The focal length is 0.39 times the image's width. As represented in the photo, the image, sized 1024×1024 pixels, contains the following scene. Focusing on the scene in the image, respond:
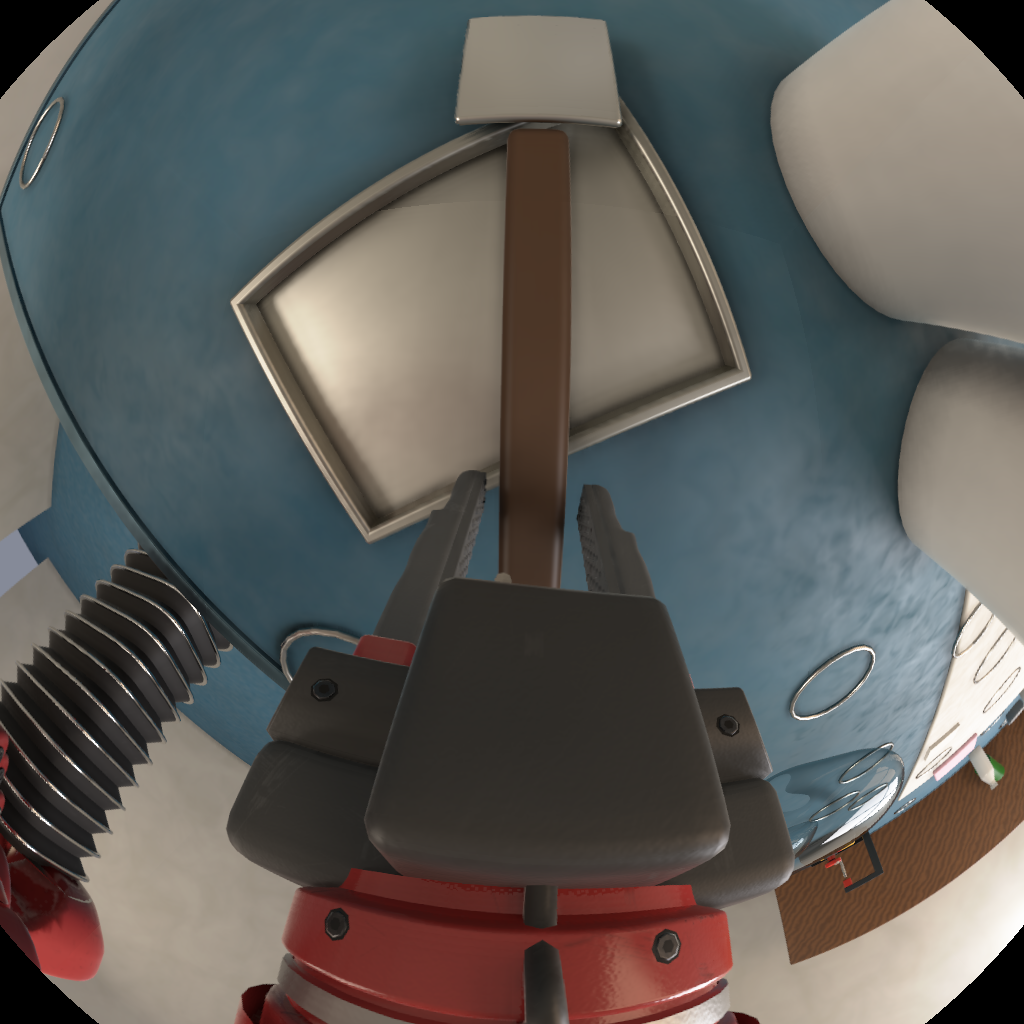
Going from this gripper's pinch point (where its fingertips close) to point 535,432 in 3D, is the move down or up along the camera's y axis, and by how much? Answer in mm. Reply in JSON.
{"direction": "up", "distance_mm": 22}

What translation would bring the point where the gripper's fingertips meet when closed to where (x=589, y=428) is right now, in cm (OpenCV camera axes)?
(2.7, -3.2, 1.2)

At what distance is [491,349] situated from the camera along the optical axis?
18.0 cm

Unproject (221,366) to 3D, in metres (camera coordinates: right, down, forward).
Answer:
(-0.186, -0.093, 0.194)

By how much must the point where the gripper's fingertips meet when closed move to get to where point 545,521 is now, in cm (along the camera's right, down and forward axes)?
(0.4, 1.1, -1.8)

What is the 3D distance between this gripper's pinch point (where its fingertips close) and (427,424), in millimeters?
71

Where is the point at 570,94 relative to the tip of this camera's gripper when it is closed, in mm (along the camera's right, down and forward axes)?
(16, -167, -70)

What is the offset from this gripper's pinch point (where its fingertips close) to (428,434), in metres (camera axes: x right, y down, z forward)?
(-0.052, -0.033, 0.032)

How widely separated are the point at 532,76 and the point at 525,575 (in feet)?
0.724

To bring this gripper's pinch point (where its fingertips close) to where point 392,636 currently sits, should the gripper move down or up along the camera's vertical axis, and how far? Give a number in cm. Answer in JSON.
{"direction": "down", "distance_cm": 3.4}

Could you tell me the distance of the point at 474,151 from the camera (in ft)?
0.422

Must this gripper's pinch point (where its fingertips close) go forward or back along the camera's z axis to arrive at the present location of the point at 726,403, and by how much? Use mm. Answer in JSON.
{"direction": "forward", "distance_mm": 24}

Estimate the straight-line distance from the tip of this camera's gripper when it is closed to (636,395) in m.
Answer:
0.076

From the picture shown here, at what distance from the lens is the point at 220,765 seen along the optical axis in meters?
1.972

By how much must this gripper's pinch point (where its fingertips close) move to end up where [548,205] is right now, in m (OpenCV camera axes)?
(0.005, -0.109, -0.049)

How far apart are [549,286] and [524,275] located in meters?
0.010

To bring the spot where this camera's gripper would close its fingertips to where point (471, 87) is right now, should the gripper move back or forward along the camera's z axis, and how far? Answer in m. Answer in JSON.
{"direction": "back", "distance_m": 0.070}

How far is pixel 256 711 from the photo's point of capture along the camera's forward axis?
1.731m

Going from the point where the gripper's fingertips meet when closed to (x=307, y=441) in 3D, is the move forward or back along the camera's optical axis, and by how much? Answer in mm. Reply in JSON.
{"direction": "forward", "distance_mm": 20}
